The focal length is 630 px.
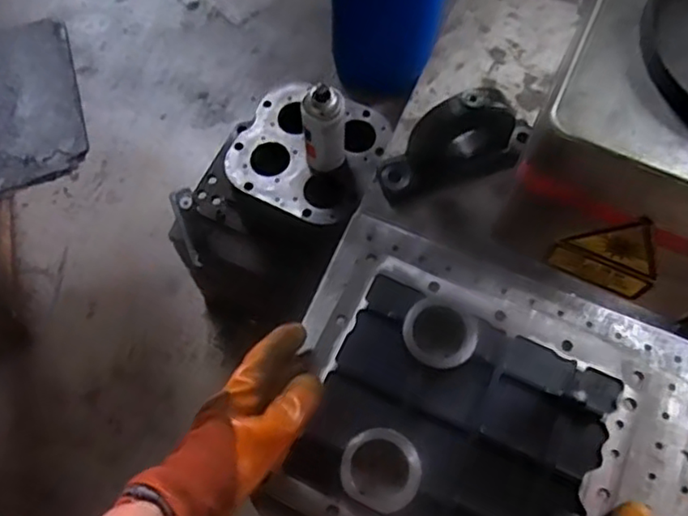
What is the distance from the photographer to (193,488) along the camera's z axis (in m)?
0.361

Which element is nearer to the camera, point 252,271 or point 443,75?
point 443,75

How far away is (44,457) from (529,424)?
43.30 inches

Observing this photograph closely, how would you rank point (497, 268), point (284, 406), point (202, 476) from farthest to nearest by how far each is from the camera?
1. point (497, 268)
2. point (284, 406)
3. point (202, 476)

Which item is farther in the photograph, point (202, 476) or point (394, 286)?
point (394, 286)

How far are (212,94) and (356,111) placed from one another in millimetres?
694

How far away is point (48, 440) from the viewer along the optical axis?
1.259 meters

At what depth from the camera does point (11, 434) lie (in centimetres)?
126.1

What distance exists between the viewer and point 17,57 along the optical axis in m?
1.090

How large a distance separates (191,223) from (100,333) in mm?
423

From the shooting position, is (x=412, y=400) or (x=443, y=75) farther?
(x=443, y=75)

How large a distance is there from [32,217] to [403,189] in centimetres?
112.0

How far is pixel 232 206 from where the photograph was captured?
42.47 inches

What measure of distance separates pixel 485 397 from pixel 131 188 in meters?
1.190

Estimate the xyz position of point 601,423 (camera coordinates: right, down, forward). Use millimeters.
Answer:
(196, 125, 484)

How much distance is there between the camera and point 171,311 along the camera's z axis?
1354 mm

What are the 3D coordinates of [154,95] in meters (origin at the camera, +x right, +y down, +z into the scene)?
(-0.476, -0.407, 1.585)

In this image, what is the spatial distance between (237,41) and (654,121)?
61.90 inches

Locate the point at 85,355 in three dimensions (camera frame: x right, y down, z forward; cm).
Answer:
(-53.1, 20.0, 129.8)

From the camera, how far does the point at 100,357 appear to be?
1.303 metres

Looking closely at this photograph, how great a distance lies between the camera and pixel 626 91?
22.6 centimetres

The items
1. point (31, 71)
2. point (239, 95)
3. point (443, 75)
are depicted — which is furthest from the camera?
point (239, 95)

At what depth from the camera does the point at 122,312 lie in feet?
4.423
